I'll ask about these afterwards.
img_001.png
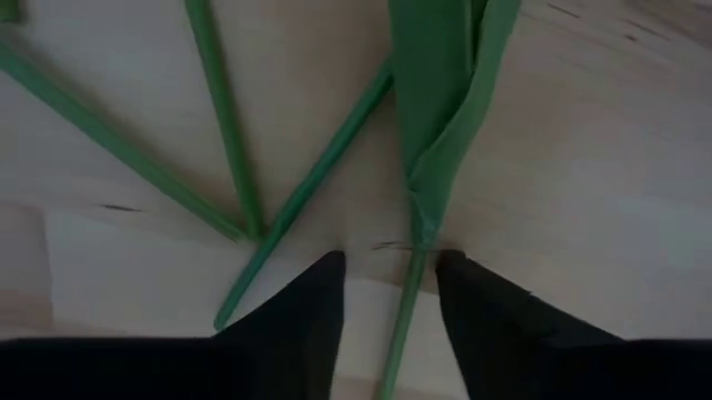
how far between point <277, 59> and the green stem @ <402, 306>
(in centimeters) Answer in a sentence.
I'd say 7.4 centimetres.
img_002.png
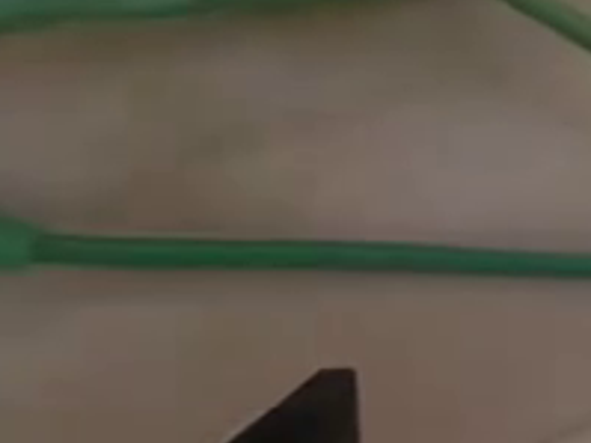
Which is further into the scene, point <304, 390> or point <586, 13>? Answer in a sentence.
That's point <586, 13>.
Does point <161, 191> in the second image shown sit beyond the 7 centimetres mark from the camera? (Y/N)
Y.
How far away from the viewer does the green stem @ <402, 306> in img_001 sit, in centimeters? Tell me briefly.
Close to 10.6 centimetres.
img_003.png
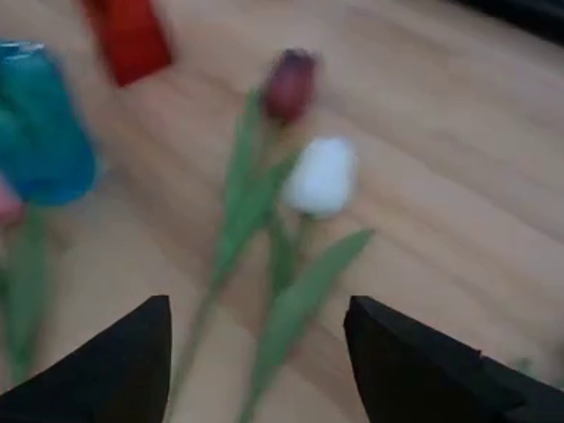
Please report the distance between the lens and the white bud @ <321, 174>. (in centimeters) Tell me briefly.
Approximately 26.0 centimetres.
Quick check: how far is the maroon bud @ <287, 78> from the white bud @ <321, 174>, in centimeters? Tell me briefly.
~6.8 centimetres
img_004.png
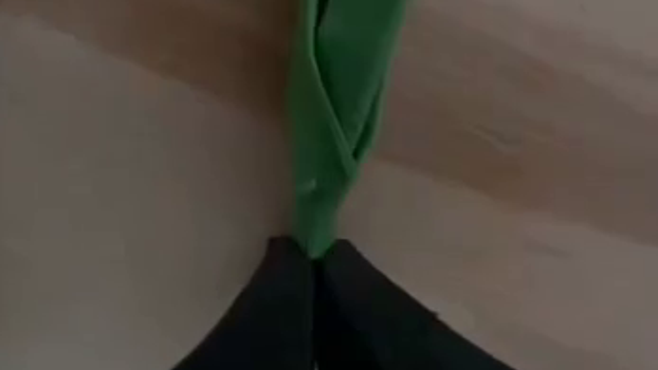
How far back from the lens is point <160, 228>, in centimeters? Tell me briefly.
Estimated at 10.2 centimetres.
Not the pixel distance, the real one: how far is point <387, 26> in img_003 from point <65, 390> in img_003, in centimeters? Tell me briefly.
About 34.5 centimetres, straight-line.
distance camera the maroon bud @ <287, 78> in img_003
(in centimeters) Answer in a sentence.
I'd estimate 28.8 centimetres.
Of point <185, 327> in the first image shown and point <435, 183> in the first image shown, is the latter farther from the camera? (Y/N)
N.
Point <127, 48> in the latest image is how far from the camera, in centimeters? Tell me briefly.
Somewhere near 9.5 centimetres.
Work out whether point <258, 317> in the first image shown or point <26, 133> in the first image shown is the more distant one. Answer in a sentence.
The more distant is point <26, 133> in the first image shown.
